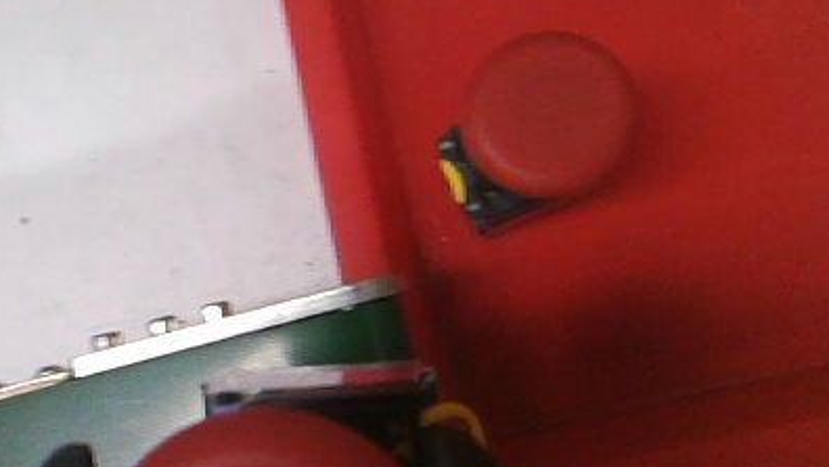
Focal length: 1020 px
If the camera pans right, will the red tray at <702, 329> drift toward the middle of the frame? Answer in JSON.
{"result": "yes"}
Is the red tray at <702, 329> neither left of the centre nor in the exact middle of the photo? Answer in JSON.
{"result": "yes"}
